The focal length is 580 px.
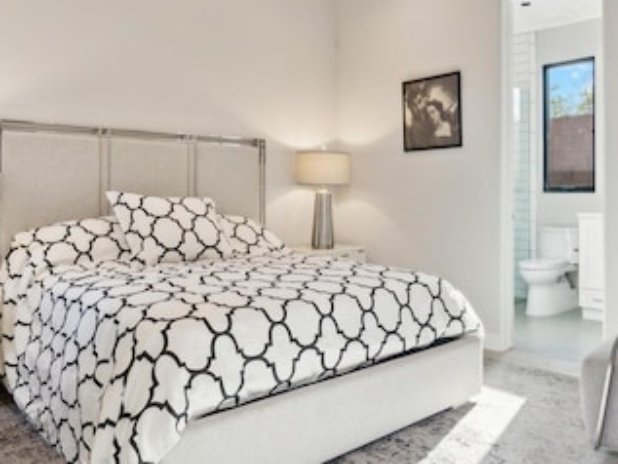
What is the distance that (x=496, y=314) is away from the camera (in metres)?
3.95

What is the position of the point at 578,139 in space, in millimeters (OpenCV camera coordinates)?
(2575, -880, 5141)

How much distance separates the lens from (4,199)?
3730 millimetres

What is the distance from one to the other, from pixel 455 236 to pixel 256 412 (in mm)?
2404

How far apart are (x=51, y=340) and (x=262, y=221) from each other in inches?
86.5

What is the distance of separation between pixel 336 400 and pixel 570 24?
4.52m

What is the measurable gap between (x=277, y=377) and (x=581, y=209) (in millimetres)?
4055

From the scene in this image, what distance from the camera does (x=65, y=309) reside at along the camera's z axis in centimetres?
275

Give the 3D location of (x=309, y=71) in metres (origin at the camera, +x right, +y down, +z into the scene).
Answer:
(0.02, -1.41, 5.01)

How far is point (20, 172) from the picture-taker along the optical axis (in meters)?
3.77

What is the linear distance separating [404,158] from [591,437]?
267 cm

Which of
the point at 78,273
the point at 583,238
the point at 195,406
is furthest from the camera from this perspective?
the point at 583,238

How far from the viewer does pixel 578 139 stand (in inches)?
202

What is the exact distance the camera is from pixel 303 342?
2.31 metres

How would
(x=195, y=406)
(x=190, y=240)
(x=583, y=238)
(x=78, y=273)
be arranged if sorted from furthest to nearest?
1. (x=583, y=238)
2. (x=190, y=240)
3. (x=78, y=273)
4. (x=195, y=406)

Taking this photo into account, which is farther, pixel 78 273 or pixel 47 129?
pixel 47 129

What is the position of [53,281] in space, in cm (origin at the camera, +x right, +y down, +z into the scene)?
(-118, 22, 306)

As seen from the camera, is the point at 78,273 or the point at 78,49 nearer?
the point at 78,273

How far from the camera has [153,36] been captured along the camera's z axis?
4209 mm

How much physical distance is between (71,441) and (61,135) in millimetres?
2064

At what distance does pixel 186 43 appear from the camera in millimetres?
4358

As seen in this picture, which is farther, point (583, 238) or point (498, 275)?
point (583, 238)

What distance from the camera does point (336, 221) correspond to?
5212mm
